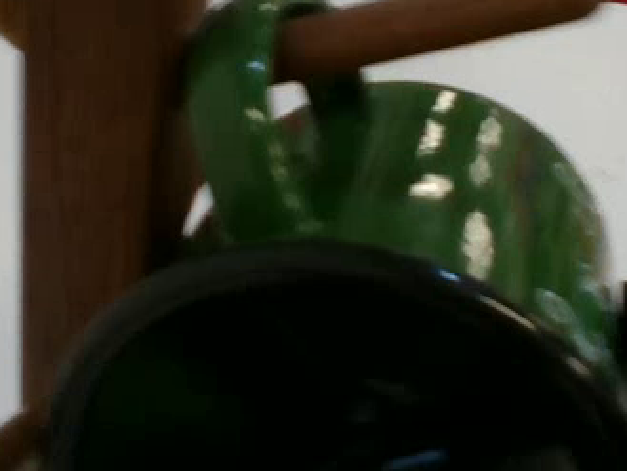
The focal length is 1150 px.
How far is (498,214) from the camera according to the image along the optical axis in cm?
17.7

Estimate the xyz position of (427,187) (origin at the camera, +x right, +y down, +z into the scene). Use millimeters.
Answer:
(18, -7, 176)

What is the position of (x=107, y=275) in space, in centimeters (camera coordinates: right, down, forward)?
(-3.4, 0.6, 19.1)

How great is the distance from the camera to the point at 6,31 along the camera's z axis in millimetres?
176

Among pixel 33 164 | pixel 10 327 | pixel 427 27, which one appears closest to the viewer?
pixel 427 27

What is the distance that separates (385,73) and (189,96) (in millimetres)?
523

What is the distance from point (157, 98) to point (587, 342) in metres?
0.072

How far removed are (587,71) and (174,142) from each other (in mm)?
572

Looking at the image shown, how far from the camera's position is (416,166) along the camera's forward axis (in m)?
0.180

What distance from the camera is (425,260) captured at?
0.528ft

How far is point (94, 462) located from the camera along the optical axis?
0.183 meters

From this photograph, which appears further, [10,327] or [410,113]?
[10,327]

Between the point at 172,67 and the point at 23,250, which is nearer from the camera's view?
the point at 172,67

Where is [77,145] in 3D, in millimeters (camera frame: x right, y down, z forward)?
(-36, -14, 176)

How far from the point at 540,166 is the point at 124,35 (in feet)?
0.245

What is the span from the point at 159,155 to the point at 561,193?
0.222 feet

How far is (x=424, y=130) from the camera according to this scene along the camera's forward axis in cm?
18.8

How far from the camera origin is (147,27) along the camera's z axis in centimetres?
16.1

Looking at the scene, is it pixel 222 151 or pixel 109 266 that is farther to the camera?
pixel 109 266

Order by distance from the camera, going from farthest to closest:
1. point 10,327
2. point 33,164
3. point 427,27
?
1. point 10,327
2. point 33,164
3. point 427,27

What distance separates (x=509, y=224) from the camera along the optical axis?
17.6 cm

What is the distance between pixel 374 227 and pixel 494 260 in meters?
0.018

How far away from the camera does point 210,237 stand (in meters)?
0.183
